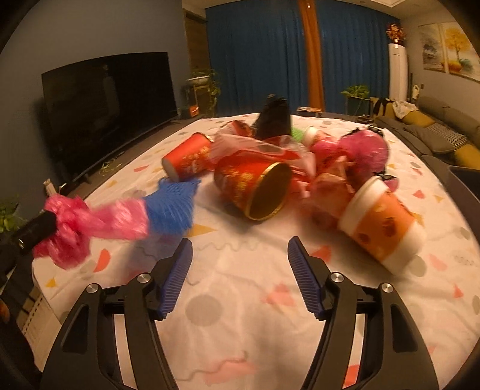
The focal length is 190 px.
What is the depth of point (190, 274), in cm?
16.5
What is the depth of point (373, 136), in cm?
15.9
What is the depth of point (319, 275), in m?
0.076
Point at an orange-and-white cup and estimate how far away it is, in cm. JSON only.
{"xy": [375, 218], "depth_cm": 12.8}
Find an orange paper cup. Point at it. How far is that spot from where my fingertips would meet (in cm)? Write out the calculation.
Where the fingertips would meet: pixel (240, 247), depth ≈ 12.9 cm
Orange paper cup: pixel (255, 183), depth ≈ 18.8 cm
Forward = object depth − fingertip depth = 18.8 − 12.9 = 5.9 cm
Right of the fingertips ≈ 1.6 cm
Down from the fingertips ≈ -4.9 cm
Total distance = √(forward² + right² + down²) = √(5.9² + 1.6² + (-4.9)²) = 7.8 cm
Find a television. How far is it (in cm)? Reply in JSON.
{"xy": [104, 102], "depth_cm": 103.0}
